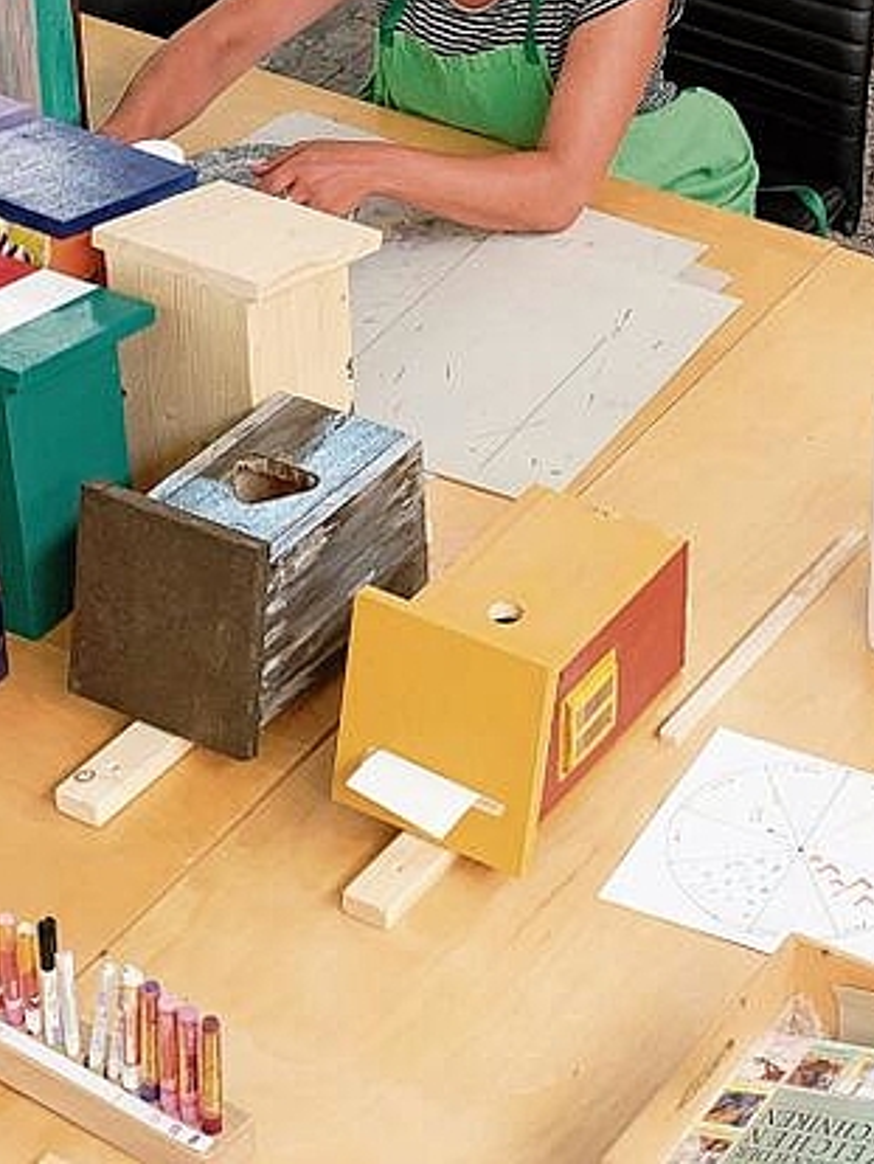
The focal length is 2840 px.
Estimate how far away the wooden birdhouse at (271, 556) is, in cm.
212.9
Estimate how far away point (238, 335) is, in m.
2.223
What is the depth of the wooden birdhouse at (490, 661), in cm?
205.7
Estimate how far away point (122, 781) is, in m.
2.125
